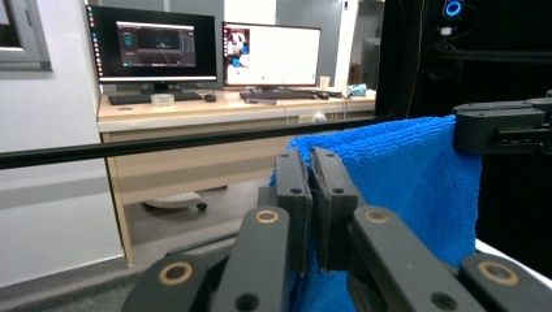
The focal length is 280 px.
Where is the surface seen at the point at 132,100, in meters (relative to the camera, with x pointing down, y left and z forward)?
(-0.256, 0.662, 1.292)

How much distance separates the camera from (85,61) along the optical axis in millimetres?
1003

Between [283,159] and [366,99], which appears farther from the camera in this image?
[366,99]

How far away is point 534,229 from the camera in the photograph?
114.3 cm

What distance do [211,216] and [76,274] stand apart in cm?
73.0

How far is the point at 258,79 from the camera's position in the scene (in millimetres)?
1721

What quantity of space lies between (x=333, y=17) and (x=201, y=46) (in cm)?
345.6

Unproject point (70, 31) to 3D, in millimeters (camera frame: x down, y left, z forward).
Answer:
(-427, 704, 960)

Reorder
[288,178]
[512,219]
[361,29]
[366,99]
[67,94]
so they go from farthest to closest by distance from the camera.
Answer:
[361,29], [366,99], [512,219], [67,94], [288,178]

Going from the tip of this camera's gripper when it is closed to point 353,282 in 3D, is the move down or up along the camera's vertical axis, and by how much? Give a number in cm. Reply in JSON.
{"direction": "down", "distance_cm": 2.6}

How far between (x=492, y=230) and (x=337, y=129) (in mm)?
861

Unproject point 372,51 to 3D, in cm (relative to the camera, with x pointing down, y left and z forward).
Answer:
(-81.6, -75.0, 218.5)

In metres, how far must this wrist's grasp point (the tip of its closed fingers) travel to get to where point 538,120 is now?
0.139

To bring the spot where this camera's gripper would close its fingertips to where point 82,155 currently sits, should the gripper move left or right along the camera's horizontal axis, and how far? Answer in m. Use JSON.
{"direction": "left", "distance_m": 0.584}

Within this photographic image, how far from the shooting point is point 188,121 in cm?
122.1

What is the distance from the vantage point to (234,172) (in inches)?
58.40

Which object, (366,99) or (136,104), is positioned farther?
(366,99)

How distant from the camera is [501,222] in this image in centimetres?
124.9

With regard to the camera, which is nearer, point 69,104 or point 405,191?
point 405,191

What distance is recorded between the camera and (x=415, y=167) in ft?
0.516

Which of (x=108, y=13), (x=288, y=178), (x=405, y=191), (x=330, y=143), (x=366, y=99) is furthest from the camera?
(x=366, y=99)

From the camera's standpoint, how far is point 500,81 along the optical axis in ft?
3.842

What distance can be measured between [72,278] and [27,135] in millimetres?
651

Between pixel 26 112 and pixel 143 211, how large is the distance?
95.8 cm

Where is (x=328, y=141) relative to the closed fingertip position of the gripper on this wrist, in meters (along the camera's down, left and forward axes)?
(-0.015, -0.015, 0.021)

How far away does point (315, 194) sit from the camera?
88 mm

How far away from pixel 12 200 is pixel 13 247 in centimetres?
20.0
